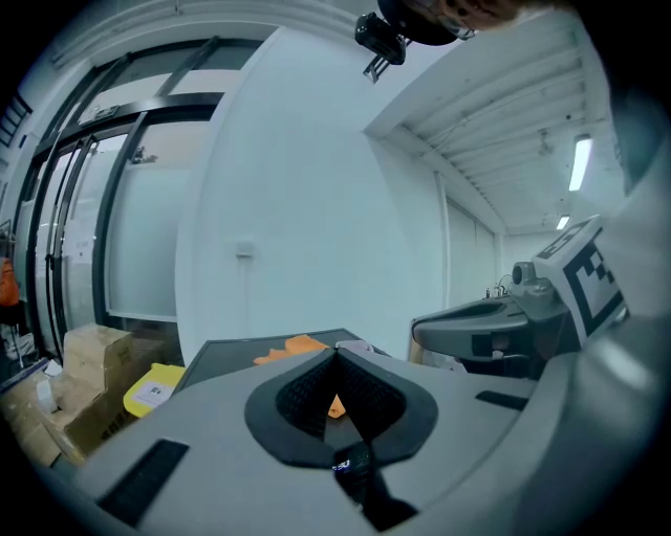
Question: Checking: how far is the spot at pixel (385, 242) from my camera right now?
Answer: 1.232 m

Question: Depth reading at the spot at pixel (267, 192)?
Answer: 0.855 m

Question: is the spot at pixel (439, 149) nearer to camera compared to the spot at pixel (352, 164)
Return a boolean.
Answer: false

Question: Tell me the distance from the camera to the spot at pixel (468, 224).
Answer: 2.274 m

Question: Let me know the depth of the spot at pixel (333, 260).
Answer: 1.036 m

